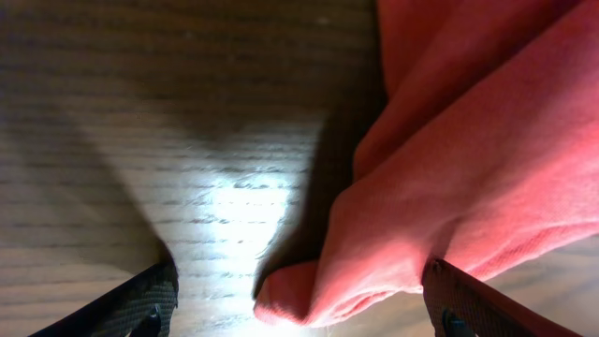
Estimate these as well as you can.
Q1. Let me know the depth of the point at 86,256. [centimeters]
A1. 8.5

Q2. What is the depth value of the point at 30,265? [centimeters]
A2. 8.3

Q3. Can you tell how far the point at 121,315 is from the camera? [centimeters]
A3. 6.8

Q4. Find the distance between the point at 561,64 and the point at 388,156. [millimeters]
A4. 37

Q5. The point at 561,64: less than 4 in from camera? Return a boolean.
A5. True

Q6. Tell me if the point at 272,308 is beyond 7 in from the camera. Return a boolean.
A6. False

